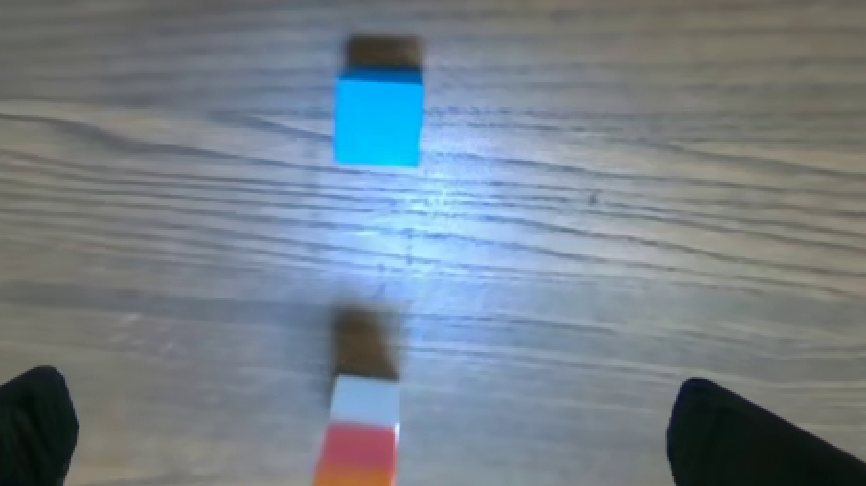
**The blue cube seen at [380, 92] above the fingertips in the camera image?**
yes

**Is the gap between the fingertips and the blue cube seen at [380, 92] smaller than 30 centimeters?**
yes

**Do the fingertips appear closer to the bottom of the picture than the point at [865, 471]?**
no

